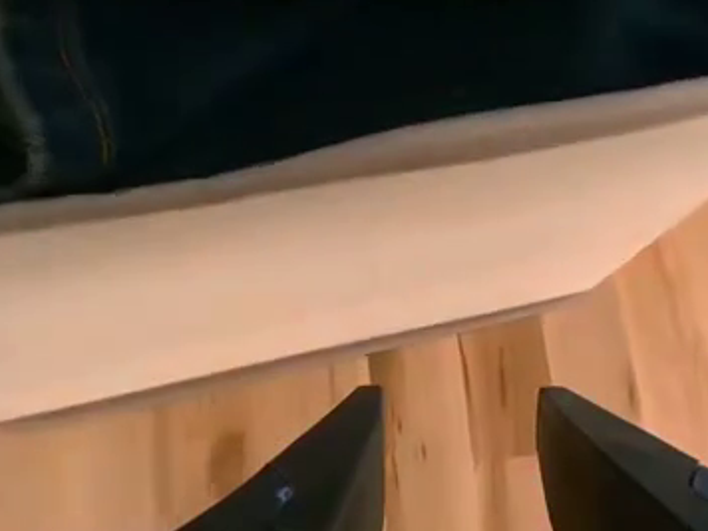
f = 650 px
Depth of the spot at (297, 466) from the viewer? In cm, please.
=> 7.5cm.
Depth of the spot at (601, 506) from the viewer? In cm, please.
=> 7.6cm.
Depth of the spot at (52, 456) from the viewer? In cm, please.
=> 28.3cm.
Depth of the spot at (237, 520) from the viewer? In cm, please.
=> 6.2cm.
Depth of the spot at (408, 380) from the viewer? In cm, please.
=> 30.2cm.
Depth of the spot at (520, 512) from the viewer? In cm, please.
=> 28.3cm.
